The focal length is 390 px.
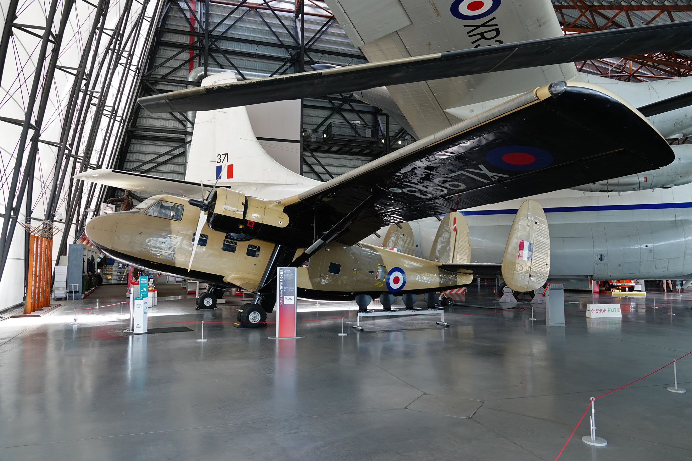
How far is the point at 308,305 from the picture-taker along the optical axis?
17.5 m

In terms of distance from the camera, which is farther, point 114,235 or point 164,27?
point 164,27

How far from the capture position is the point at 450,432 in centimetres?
344

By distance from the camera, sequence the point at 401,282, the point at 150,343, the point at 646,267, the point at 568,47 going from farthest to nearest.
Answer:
the point at 646,267, the point at 401,282, the point at 150,343, the point at 568,47

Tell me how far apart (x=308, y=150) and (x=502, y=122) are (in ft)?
110

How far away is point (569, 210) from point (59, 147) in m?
21.6

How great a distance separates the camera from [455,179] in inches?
271

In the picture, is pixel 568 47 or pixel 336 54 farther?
pixel 336 54

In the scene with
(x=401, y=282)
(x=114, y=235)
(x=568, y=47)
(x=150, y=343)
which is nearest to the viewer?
(x=568, y=47)

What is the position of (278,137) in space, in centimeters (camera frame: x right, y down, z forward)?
(-476, -655, 2727)

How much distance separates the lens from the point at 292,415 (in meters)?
3.83

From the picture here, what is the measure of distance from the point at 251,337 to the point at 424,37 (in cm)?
742

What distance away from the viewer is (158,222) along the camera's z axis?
32.7ft

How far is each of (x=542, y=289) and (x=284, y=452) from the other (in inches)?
767

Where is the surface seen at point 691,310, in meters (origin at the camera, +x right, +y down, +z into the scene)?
(13.05, 3.02, 14.70)

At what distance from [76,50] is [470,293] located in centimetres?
2579

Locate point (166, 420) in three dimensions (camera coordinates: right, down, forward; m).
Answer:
(-1.69, 1.79, 3.66)

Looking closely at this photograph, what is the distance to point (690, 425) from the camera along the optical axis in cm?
364

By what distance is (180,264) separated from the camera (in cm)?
991

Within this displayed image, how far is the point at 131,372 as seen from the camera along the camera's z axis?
5398 mm

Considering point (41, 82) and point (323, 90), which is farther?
point (41, 82)

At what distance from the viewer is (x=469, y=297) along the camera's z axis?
75.7ft

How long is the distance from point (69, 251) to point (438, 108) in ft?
62.3
